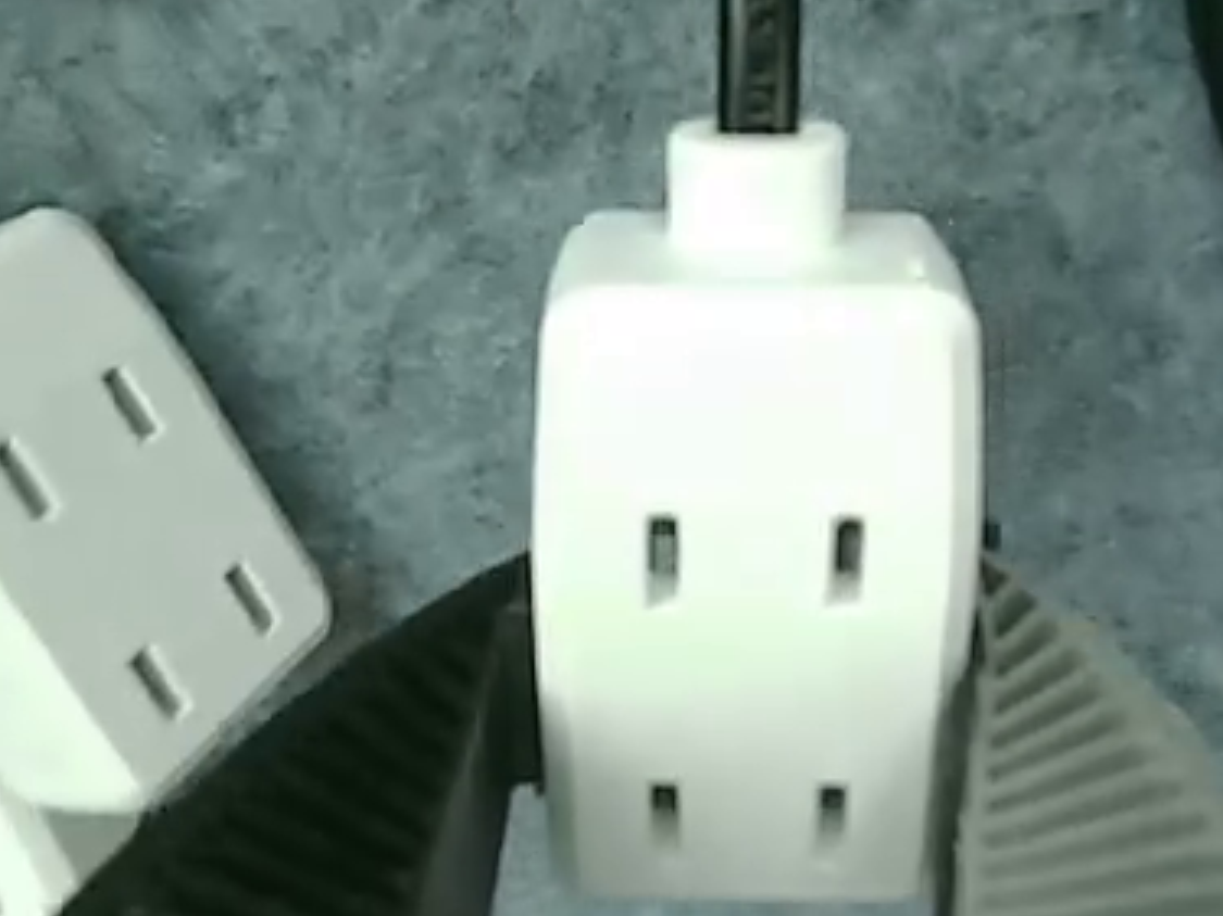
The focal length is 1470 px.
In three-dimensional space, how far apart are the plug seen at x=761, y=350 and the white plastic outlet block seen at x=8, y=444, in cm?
About 6.6 cm.
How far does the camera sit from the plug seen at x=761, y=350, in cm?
About 9.8 cm from the camera.
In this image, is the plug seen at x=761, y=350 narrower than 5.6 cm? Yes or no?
yes
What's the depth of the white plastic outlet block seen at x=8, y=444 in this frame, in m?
Roughly 0.123 m from the viewpoint.
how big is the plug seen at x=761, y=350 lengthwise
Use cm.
My estimate is 5.7 cm.
